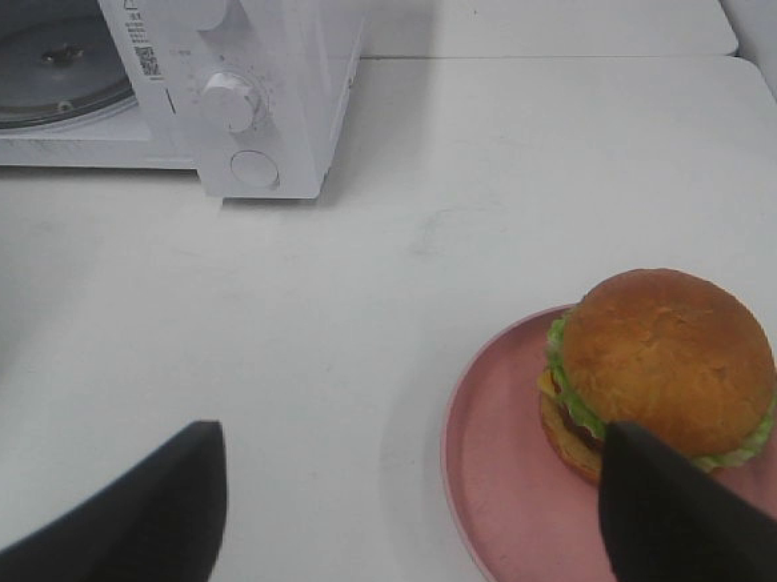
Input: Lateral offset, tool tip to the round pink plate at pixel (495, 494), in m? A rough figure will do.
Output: Approximately 0.05 metres to the right.
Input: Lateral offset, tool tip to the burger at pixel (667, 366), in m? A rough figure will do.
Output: Approximately 0.12 metres to the right.
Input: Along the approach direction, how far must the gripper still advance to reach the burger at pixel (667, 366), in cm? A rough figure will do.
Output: 17 centimetres ahead.
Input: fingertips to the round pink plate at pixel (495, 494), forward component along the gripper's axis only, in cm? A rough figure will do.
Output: I'd say 20 centimetres.
